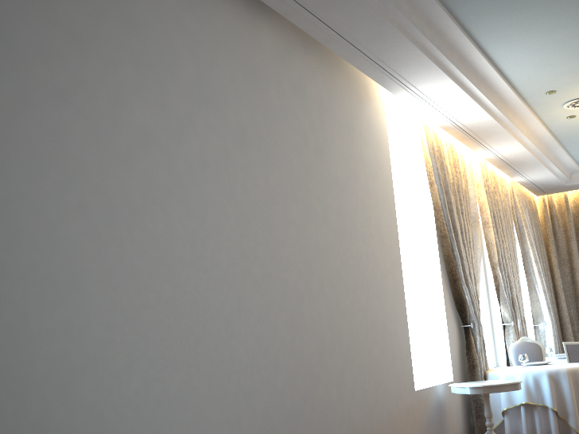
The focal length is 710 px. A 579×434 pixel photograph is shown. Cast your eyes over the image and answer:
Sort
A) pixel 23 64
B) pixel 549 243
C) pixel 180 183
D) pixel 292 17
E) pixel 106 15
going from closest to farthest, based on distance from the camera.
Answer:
pixel 23 64 < pixel 106 15 < pixel 180 183 < pixel 292 17 < pixel 549 243

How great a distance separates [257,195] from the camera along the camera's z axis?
5512mm

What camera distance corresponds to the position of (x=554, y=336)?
1318 centimetres

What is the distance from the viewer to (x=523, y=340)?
10.5 m

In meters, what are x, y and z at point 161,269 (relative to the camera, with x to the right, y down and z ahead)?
(-0.79, 0.33, 4.39)

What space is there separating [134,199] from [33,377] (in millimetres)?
1258

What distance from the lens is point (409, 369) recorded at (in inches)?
303

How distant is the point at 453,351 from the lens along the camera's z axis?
9089mm

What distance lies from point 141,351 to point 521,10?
4.88 m

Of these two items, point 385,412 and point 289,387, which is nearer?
point 289,387

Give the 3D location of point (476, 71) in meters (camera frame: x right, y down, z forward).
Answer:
(2.13, -1.65, 8.02)

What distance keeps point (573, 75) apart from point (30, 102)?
693 centimetres

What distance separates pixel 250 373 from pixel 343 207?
2.33 m

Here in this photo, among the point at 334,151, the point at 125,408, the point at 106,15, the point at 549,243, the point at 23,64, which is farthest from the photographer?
the point at 549,243

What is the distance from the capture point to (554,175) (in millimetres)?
12929

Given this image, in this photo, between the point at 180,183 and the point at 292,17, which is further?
the point at 292,17

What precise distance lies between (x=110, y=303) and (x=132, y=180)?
30.7 inches

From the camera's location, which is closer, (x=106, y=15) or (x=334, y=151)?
(x=106, y=15)

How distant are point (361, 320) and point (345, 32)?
2.71 m

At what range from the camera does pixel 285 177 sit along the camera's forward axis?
234 inches

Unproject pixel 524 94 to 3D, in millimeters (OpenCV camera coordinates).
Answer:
(3052, -1586, 9148)

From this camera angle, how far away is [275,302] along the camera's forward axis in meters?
5.49

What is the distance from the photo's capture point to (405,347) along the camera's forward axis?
7.67 m
